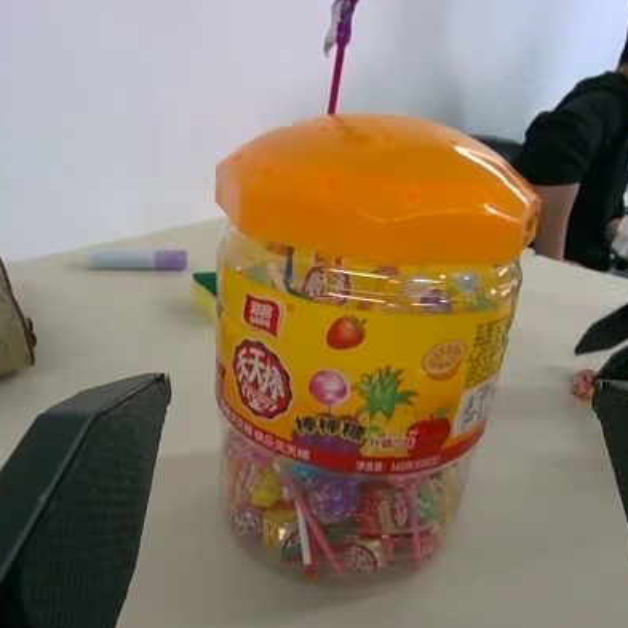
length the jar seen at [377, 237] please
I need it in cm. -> My estimate is 18.2 centimeters.
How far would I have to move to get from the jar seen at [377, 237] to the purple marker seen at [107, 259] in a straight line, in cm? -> Best guess: 47.2 centimeters.
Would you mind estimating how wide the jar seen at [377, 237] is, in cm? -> Probably around 10.9 centimeters.
